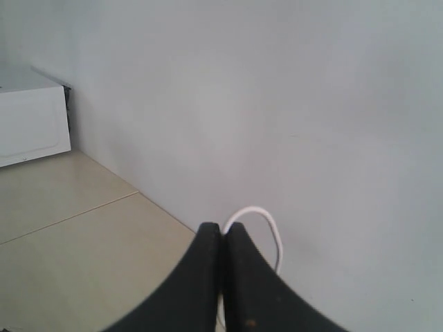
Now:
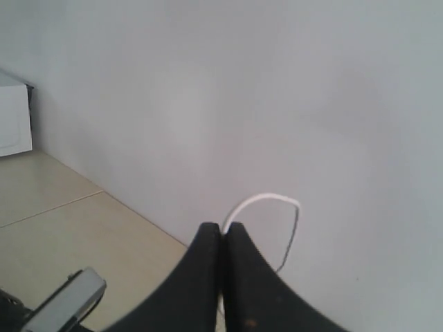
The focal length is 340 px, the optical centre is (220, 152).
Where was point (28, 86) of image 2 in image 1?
[65, 87]
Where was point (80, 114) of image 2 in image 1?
[115, 115]
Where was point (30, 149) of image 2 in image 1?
[69, 149]
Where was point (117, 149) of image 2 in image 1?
[150, 150]
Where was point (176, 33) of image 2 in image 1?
[209, 29]
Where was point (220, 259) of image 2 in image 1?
on the gripper
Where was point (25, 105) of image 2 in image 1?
[63, 106]
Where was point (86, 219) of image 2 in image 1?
[121, 221]
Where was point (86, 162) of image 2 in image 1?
[121, 163]
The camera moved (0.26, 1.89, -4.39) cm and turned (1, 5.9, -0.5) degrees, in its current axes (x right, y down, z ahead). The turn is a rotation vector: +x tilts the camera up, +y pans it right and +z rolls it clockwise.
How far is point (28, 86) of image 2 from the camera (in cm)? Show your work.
Same point in image 1: (65, 87)
Lens distortion: small
Without the rotation = (65, 87) rotated by (-1, -5.9, 0.5) degrees = (22, 88)
Disparity in x = 22 - 28 = -6 px, too small to triangulate
Depth by eye ~ 123.6 cm
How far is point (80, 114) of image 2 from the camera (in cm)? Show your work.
Same point in image 1: (115, 115)
Lens distortion: small
Without the rotation = (115, 115) rotated by (-1, -5.9, 0.5) degrees = (76, 119)
Disparity in y = 119 - 114 = 5 px, too small to triangulate
Depth by eye ~ 106.7 cm
